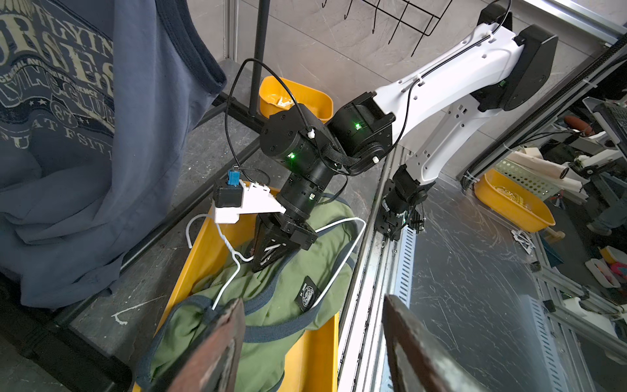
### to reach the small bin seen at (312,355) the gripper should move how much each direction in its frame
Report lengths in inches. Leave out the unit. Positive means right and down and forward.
[0.0, 12.1, 5.6]

